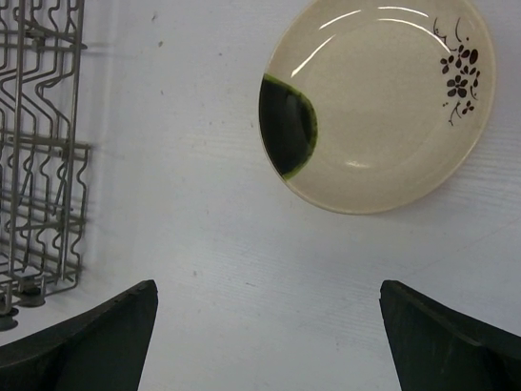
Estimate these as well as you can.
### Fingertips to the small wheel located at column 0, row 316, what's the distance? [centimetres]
around 35.0 centimetres

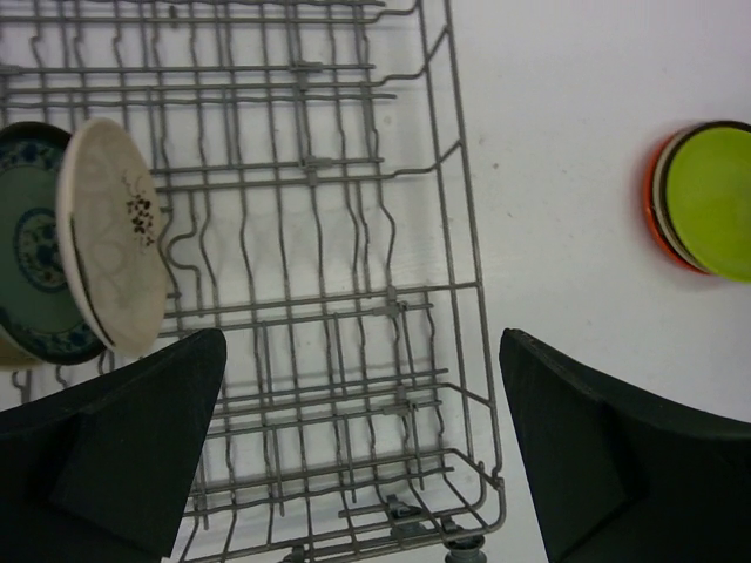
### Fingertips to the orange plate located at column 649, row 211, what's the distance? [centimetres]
around 39.5 centimetres

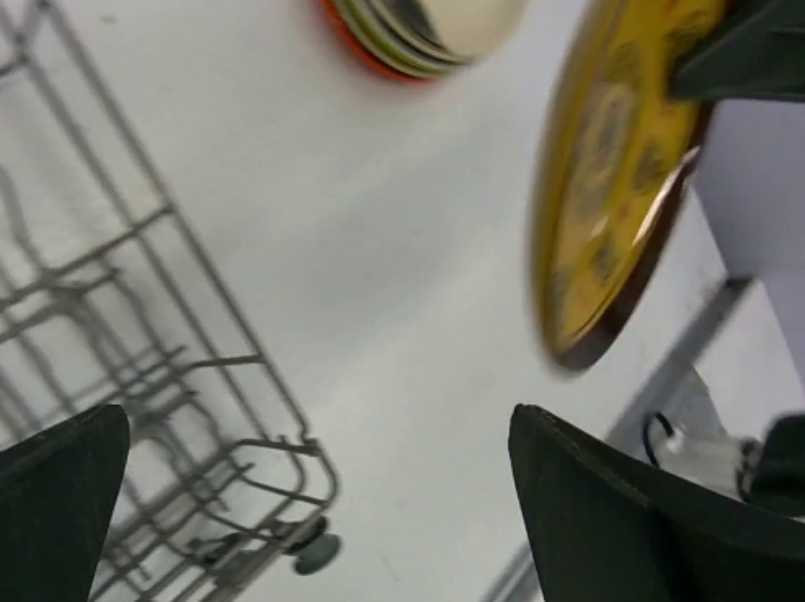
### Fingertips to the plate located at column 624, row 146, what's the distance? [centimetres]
around 14.6 centimetres

